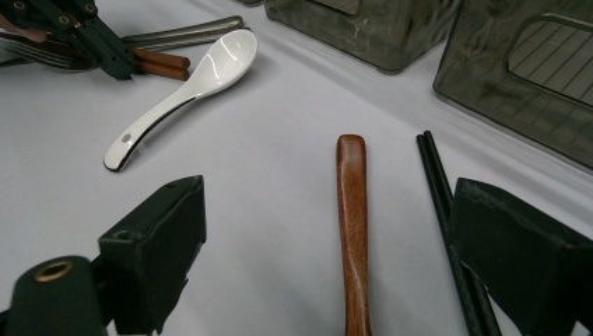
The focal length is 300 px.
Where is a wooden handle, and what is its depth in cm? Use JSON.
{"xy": [351, 150], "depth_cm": 16.4}
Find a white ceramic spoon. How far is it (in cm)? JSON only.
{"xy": [227, 59], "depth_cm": 21.8}
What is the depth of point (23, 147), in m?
0.201
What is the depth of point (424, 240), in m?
0.135
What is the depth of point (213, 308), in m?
0.125
